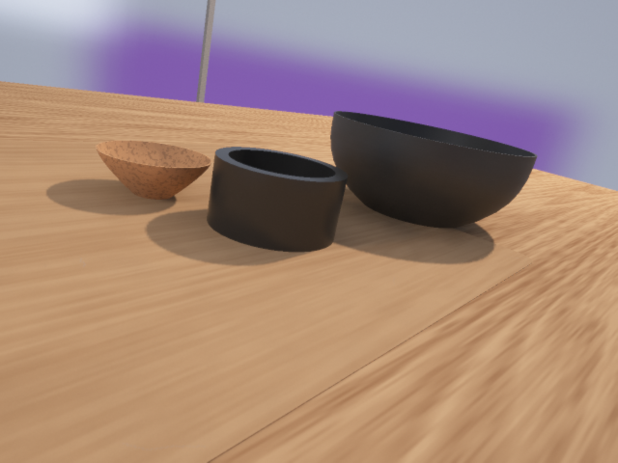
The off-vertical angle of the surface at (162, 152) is 34°.
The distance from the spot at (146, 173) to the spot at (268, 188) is 0.09 m.
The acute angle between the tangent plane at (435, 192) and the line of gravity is 24°.
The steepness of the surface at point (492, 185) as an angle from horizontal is 77°.
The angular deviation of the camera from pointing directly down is 72°.
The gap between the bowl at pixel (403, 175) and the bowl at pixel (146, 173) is 0.12 m.
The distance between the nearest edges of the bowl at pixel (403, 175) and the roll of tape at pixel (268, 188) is 0.05 m.
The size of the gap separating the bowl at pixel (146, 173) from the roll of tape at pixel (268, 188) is 0.01 m.
